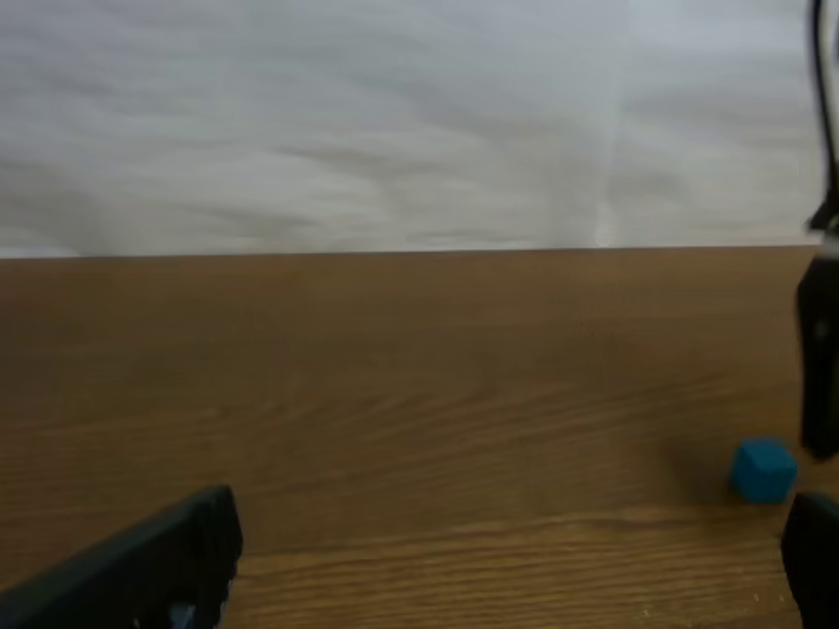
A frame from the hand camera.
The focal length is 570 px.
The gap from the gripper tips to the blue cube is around 29 centimetres.
